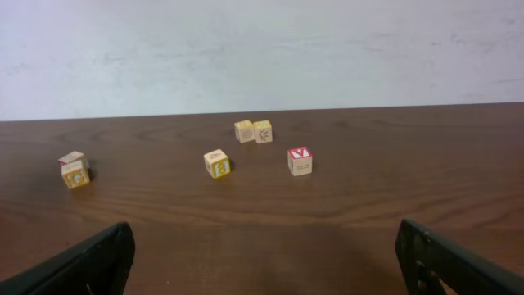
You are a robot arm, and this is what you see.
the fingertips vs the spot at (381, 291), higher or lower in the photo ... Higher
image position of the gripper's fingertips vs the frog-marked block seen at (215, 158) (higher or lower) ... Lower
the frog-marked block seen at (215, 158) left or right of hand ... Left
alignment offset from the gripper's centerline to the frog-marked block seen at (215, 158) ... Left 6.7 centimetres and down 11.0 centimetres
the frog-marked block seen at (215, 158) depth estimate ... 39.7 centimetres
